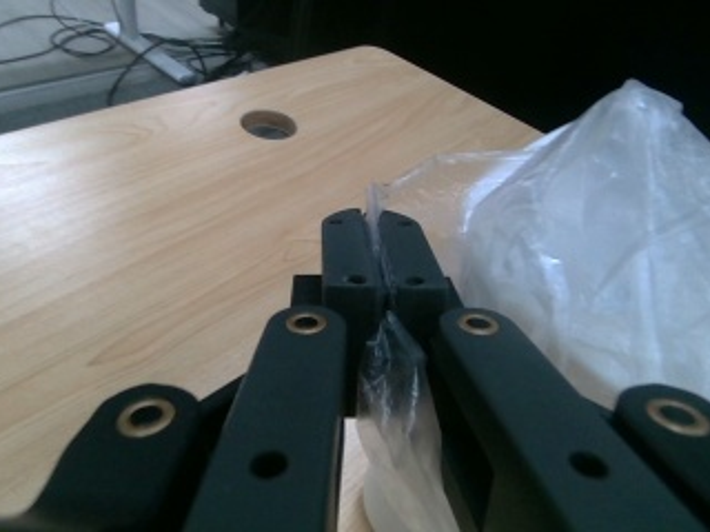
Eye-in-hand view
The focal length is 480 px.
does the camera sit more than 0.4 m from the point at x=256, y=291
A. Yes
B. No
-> B.
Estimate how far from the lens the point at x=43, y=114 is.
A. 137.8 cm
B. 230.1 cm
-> A.
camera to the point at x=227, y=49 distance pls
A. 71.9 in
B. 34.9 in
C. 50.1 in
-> A.
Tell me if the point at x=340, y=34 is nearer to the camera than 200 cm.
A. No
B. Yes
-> B.
